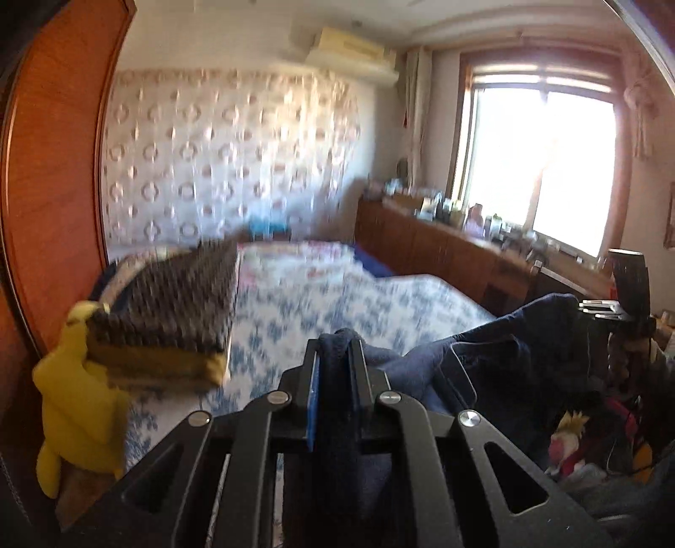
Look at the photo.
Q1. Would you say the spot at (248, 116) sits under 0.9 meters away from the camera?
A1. No

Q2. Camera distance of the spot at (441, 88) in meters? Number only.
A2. 1.68

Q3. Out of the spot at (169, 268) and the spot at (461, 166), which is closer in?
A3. spot at (169, 268)

